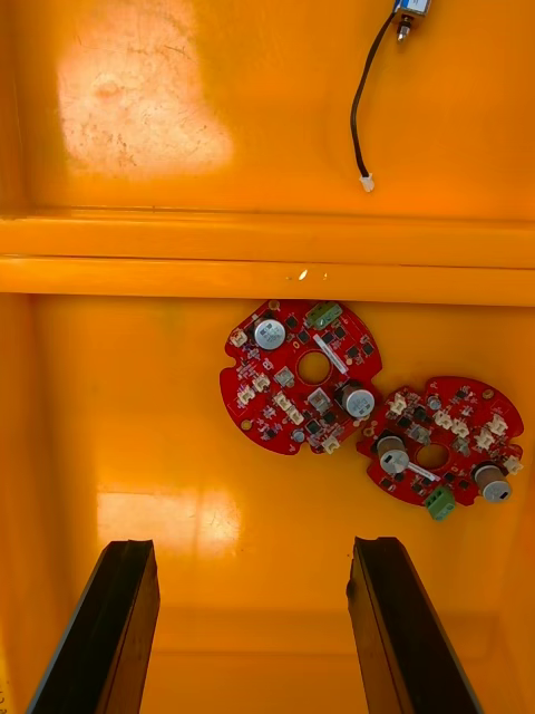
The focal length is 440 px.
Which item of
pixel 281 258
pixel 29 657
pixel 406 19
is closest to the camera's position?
pixel 281 258

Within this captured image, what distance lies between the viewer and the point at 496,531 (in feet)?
0.929

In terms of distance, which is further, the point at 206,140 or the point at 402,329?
the point at 402,329

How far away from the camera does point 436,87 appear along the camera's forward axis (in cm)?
21.5

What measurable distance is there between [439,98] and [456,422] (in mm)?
171

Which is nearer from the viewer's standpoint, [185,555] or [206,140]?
[206,140]

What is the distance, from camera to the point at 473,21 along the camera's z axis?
0.680 ft

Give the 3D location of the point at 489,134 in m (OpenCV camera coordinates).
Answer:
(0.119, -0.108, 0.220)

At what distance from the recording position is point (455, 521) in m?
0.281

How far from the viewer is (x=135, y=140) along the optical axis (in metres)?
0.221

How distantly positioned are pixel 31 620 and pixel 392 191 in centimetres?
32.4

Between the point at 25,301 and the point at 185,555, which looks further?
the point at 185,555

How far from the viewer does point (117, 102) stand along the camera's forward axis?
0.709 feet

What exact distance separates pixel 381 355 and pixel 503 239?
0.096 metres

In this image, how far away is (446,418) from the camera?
9.72 inches

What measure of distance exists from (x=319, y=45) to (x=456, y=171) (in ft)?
0.305

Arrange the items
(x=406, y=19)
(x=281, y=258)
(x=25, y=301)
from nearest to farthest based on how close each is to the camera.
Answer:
(x=281, y=258), (x=406, y=19), (x=25, y=301)

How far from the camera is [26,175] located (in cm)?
22.5

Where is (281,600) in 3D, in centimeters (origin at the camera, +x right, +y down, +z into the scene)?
(1.7, 17.5, 29.9)

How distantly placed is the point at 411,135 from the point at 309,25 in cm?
7.2

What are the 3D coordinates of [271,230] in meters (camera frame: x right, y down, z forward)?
(0.006, -0.046, 0.173)

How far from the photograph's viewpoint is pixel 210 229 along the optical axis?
6.82 inches

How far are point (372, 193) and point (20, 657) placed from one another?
12.94 inches
